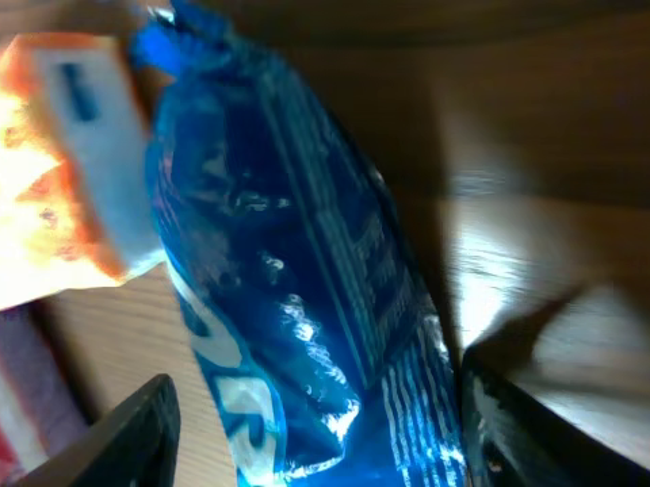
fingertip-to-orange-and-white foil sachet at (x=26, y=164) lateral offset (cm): left 5.6
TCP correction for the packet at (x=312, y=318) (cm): right 0.1, up 3.0
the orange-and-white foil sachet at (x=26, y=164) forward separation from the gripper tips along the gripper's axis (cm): 1.4
